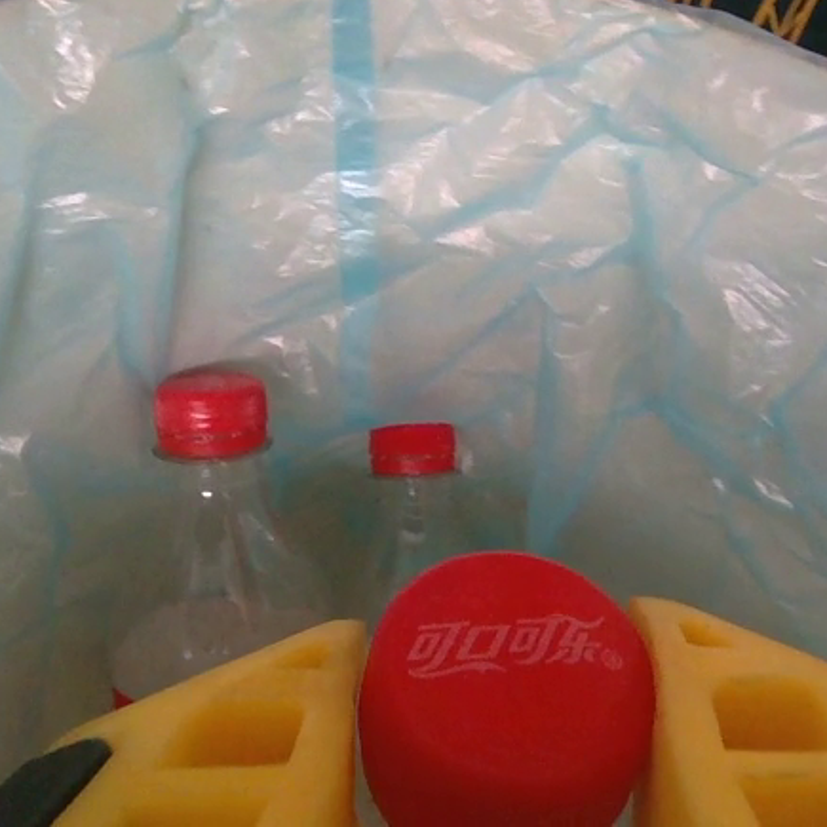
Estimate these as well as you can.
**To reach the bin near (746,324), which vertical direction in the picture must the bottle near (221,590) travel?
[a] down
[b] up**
[b] up

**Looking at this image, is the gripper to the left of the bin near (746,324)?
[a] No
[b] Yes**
[b] Yes

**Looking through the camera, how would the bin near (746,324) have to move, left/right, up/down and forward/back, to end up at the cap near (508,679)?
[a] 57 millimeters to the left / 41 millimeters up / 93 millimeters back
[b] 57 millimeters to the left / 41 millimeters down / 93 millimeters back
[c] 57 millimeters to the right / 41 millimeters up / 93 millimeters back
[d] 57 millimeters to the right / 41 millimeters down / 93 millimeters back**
[b] 57 millimeters to the left / 41 millimeters down / 93 millimeters back

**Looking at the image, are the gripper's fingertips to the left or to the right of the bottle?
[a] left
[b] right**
[b] right

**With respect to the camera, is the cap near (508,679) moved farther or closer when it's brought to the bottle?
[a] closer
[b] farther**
[b] farther

